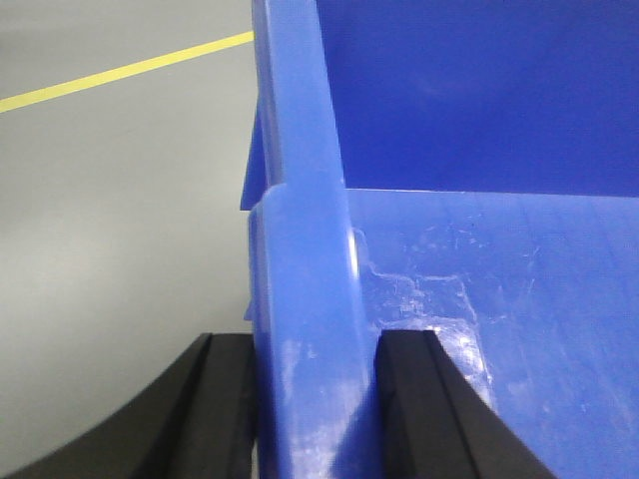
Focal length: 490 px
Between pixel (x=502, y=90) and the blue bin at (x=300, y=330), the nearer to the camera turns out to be the blue bin at (x=300, y=330).
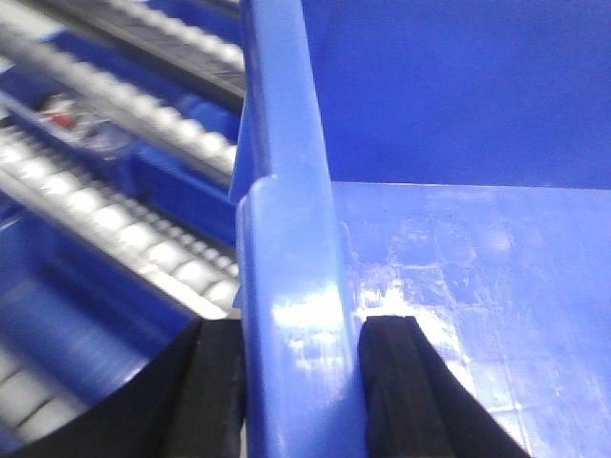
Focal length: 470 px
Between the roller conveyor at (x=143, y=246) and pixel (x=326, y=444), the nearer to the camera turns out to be pixel (x=326, y=444).
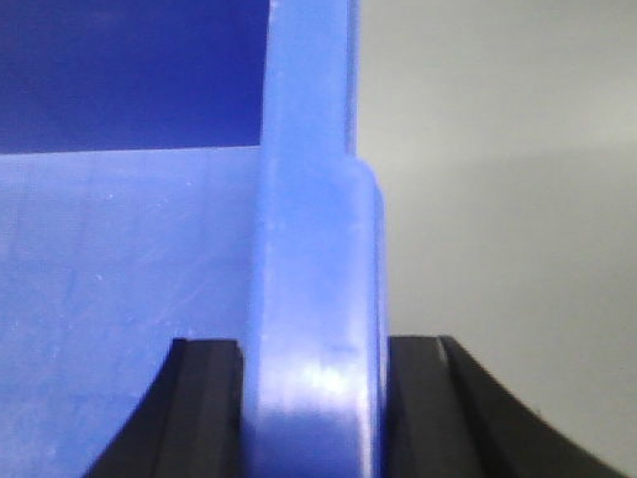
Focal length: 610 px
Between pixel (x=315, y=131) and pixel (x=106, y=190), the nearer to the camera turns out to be pixel (x=315, y=131).
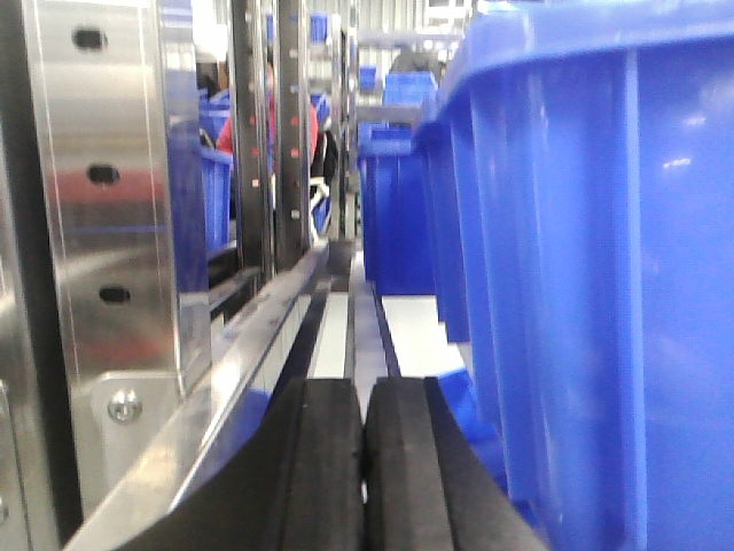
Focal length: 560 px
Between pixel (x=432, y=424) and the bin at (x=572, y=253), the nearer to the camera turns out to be pixel (x=432, y=424).
